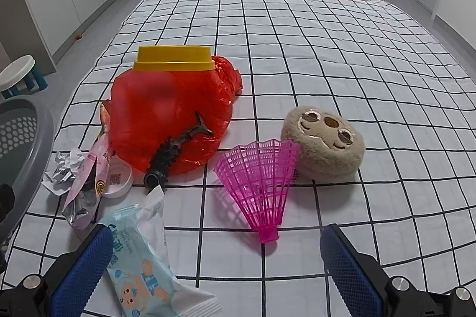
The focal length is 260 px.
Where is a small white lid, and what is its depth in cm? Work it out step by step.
Pixel: (119, 180)
Edge pixels: (115, 198), (123, 161)
Apparent size = √((123 - 115)² + (198 - 161)²) = 38 px
Physical size ≈ 3.3 cm
Depth = focal length × physical size / apparent size = 260 × 3.3 / 38 = 22.6 cm
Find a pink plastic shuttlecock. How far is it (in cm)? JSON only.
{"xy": [257, 186], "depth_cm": 18.4}
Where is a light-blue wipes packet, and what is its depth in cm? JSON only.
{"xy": [149, 274], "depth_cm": 13.7}
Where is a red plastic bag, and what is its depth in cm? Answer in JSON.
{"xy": [170, 115], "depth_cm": 20.7}
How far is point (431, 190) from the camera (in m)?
0.191
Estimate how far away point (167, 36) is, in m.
0.383
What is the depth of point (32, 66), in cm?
98.7
